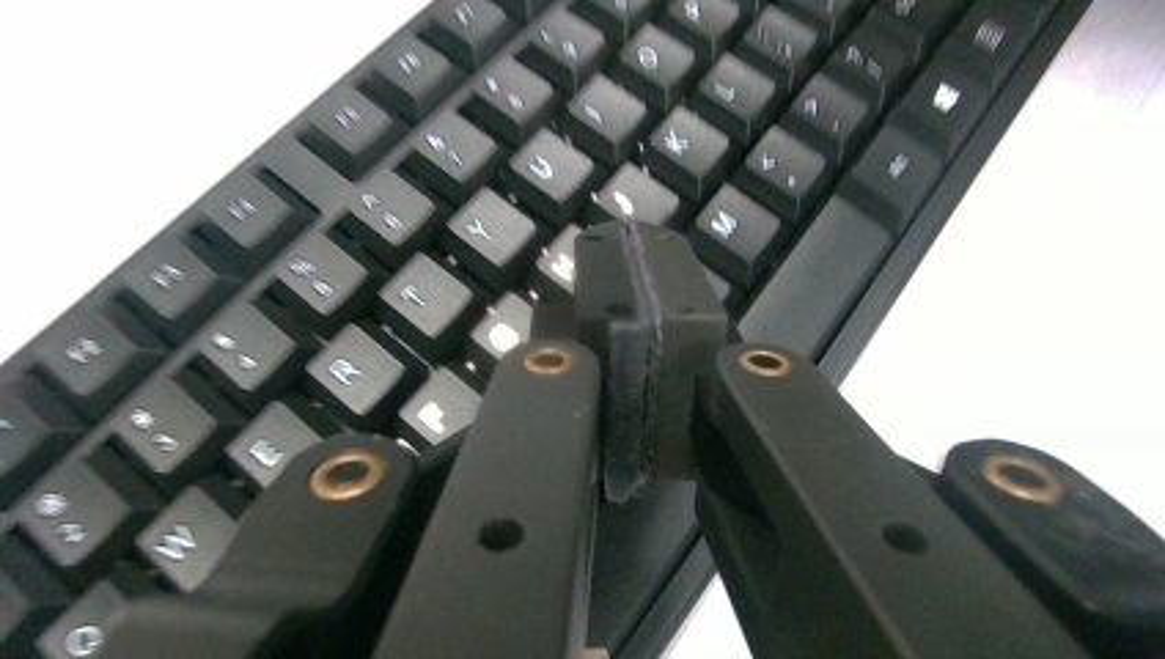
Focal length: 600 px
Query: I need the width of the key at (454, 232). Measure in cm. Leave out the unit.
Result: 1.7
